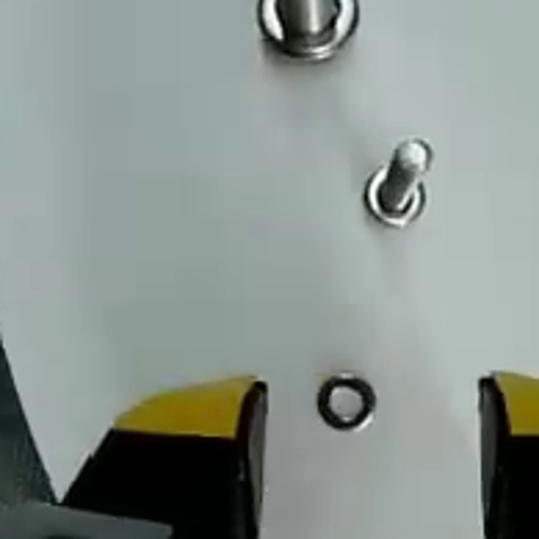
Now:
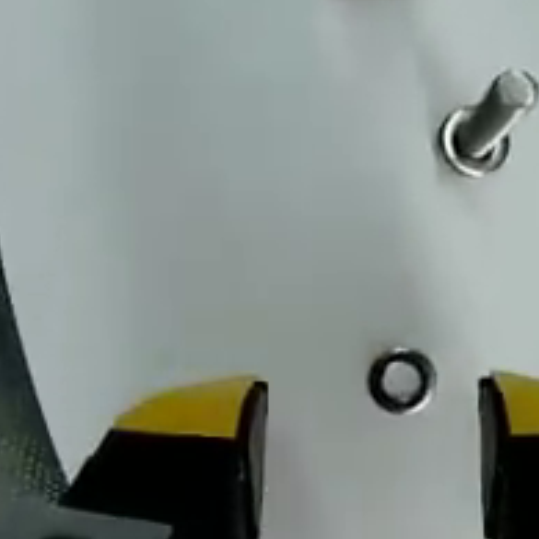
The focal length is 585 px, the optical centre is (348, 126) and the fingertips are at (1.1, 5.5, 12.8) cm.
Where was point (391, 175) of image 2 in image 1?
[323, 228]
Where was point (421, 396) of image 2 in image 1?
[363, 417]
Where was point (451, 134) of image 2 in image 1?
[376, 190]
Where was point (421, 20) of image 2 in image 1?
[348, 94]
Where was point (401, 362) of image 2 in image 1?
[345, 387]
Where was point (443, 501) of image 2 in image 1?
[418, 509]
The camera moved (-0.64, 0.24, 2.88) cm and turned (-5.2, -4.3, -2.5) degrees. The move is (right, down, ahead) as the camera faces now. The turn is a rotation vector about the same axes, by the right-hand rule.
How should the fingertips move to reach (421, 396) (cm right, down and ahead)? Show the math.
Same point in image 1: (363, 417)
Lens distortion: too large to triangulate
Estimated depth ≈ 15.4 cm
Right of the camera ≈ 2.1 cm
Down from the camera ≈ 7.7 cm
Offset = (right, down, depth) - fingertips = (2.1, 7.7, 15.4) - (1.1, 5.5, 12.8) = (1.0, 2.2, 2.6) cm
Is that point where the fingertips would close? no
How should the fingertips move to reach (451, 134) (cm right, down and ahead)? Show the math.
Same point in image 1: (376, 190)
Lens distortion: small
Corrected for the turn = (376, 190) rotated by (5.2, 4.3, 2.5) degrees = (418, 139)
Disparity in x = 418 - 451 = -33 px
Pixels from centre = 418 - 348 = 70 px
Depth = (focal length * move right - pixels from centre * move ahead) / disparity = (585 * (-0.64) - 70 * 2.88) / (-33) = (-374.4 - 201.6) / (-33) = -576 / (-33) = 17.5 cm
Right of the camera = (x - centre x) * depth / focal length = (451 - 348) * 17.5 / 585 = 3.1 cm
Down from the camera = (y - centre y) * depth / focal length = (134 - 126) * 17.5 / 585 = 0.2 cm
Offset = (right, down, depth) - fingertips = (3.1, 0.2, 17.5) - (1.1, 5.5, 12.8) = (2.0, -5.3, 4.7) cm
Is that point where the fingertips would close? no
